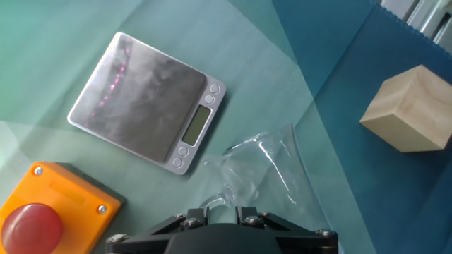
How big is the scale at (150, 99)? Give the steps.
Physical size ≈ 12.3 cm
Edge pixels: (91, 75), (205, 132)
Size in the image = √((205 − 91)² + (132 − 75)²) = 127 px
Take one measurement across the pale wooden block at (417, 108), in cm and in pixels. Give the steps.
Physical size ≈ 8.2 cm
Edge pixels: (392, 145), (439, 78)
Size in the image = √((439 − 392)² + (145 − 78)²) = 82 px
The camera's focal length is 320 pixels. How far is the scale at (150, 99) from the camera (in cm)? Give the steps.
Distance from the camera = focal length × physical size / size in the image = 320 × 12.3 / 127 = 31.0 cm
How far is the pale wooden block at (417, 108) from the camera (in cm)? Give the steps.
Distance from the camera = focal length × physical size / size in the image = 320 × 8.2 / 82 = 32.0 cm
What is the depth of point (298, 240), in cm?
11.8
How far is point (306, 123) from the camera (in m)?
0.347
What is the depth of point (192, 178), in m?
0.324
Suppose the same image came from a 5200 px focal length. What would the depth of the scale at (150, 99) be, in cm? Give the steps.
Distance from the camera = focal length × physical size / size in the image = 5200 × 12.3 / 127 = 503.6 cm
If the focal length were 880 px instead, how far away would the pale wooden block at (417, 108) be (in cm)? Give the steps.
Distance from the camera = focal length × physical size / size in the image = 880 × 8.2 / 82 = 88.0 cm
